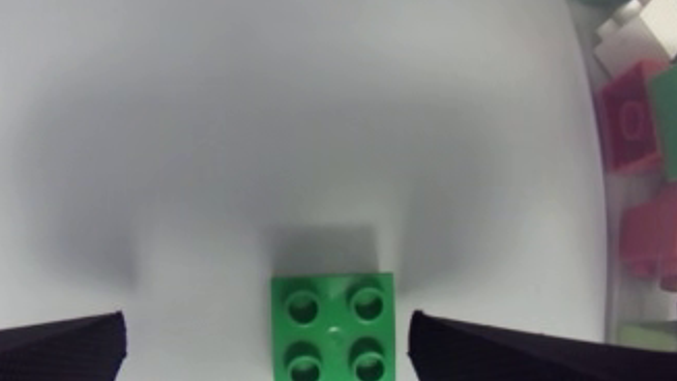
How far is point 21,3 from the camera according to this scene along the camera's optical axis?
0.138m

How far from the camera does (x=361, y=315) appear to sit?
0.380 feet

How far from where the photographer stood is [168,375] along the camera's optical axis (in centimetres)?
12.4

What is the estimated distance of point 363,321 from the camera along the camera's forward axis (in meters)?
0.113

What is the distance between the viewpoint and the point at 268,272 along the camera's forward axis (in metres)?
0.133

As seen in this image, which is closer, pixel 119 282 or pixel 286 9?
pixel 119 282

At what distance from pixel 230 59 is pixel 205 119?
0.021m

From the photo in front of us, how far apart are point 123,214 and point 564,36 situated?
168 millimetres

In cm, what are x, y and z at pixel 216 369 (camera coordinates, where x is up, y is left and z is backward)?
(-5.2, 3.4, -12.6)

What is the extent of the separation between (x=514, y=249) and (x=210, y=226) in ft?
0.311

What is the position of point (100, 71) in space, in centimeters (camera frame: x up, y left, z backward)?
(4.0, 7.7, -13.7)

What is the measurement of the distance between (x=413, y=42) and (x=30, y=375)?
14.2 cm

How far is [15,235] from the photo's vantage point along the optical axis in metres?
0.125

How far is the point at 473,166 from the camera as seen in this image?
0.478 ft

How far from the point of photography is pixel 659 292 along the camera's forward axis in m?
0.118

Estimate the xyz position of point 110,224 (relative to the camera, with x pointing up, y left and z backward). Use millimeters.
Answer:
(-10, 68, -130)

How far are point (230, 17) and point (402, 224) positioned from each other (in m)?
0.086

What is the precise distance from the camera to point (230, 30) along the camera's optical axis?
5.68 inches

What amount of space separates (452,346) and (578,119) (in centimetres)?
10.8
